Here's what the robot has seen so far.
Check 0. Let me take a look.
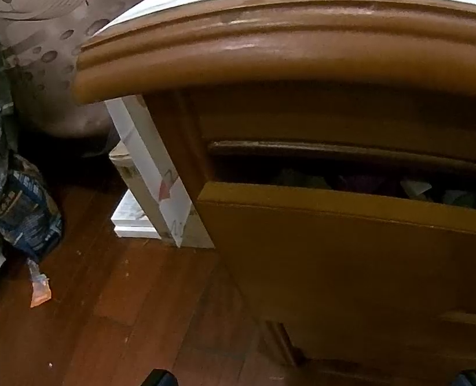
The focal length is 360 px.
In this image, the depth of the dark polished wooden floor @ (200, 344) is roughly 0.554m.
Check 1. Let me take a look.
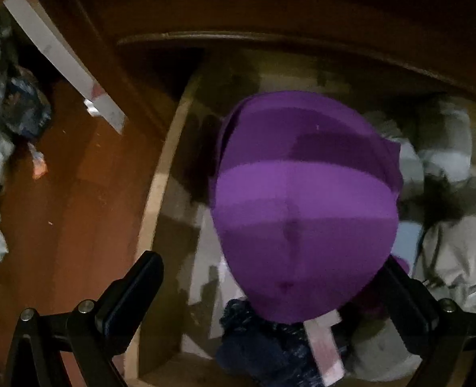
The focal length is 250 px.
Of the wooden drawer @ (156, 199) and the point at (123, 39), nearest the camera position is the point at (123, 39).
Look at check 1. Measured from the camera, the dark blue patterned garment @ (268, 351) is 0.127m away.
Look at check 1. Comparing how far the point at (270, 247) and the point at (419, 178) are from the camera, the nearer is the point at (270, 247).
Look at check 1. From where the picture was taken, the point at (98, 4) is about 0.060m away.
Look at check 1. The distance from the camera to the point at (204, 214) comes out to 0.206m.
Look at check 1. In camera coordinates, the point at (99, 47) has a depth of 0.089m.
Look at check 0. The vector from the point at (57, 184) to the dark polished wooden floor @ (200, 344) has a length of 0.814m.
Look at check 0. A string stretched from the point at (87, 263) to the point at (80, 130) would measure 0.364m.
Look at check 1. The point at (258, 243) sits 0.094m from the camera.
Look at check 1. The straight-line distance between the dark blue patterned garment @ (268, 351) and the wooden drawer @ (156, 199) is 0.121m.
